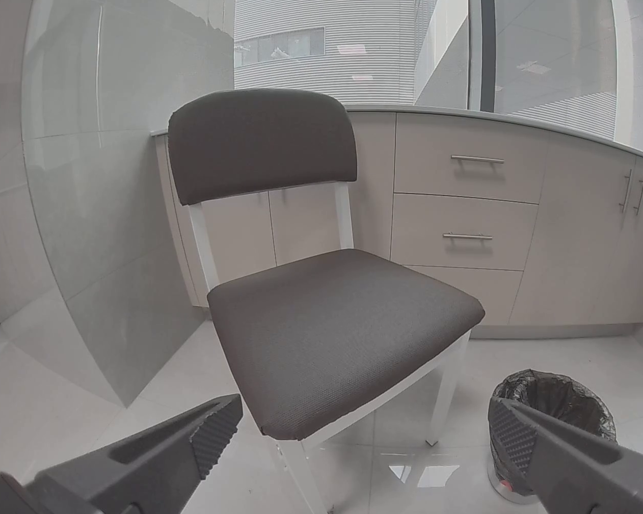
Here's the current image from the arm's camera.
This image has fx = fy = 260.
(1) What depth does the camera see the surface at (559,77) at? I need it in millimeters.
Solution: Roughly 752 mm from the viewpoint.
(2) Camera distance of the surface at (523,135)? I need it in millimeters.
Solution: It's 561 mm away.
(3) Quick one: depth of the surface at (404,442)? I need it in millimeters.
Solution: Around 561 mm.
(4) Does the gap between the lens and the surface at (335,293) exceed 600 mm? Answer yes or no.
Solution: No.
